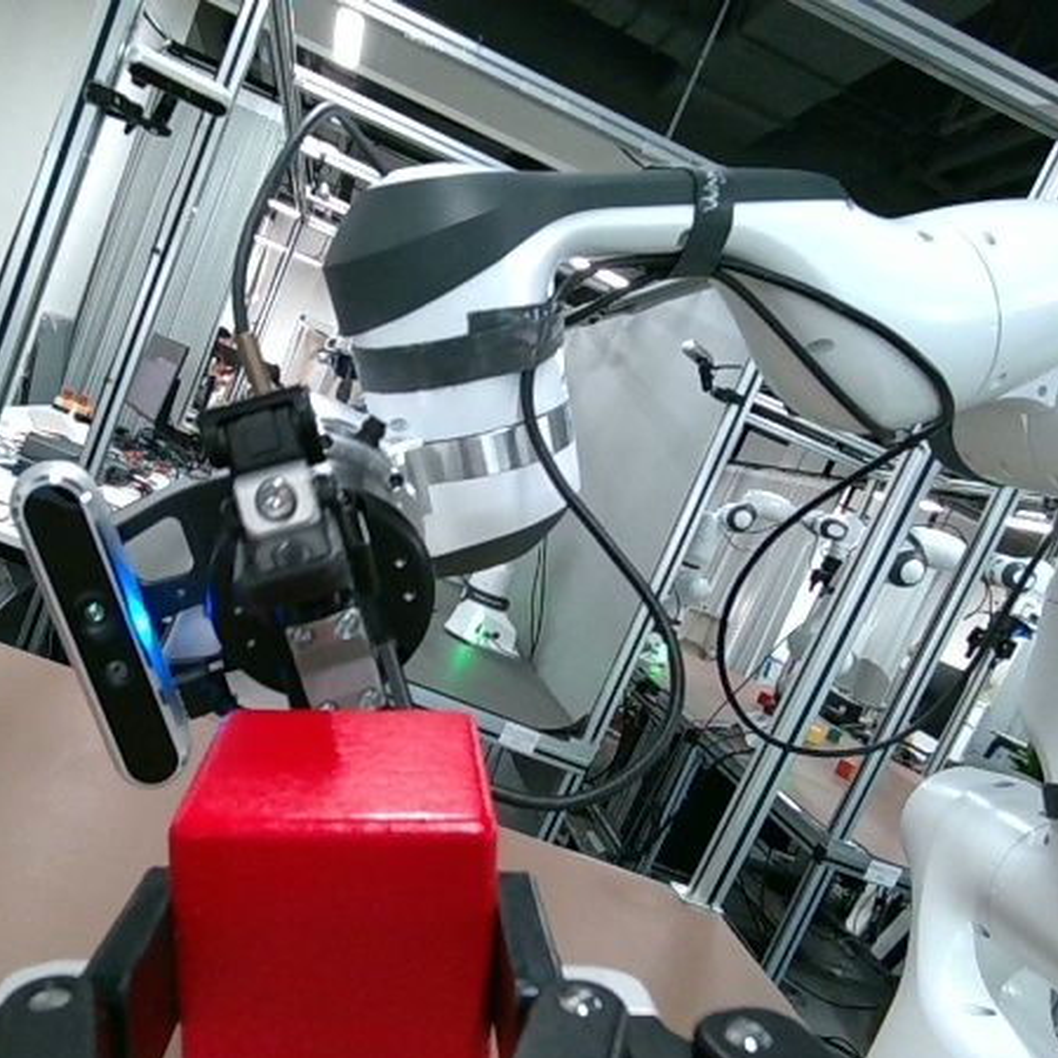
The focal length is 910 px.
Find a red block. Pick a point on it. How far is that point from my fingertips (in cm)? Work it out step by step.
Where the fingertips would meet: at (338, 919), depth ≈ 16.4 cm
Red block: at (332, 835), depth ≈ 13.9 cm
Ahead = object depth − fingertip depth = 13.9 − 16.4 = -2.5 cm
Right of the fingertips ≈ 0.1 cm
Down from the fingertips ≈ -2.3 cm
Total distance = √(ahead² + right² + down²) = √((-2.5)² + 0.1² + (-2.3)²) = 3.4 cm
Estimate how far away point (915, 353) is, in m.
0.44
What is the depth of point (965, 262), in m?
0.44
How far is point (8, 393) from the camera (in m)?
1.14
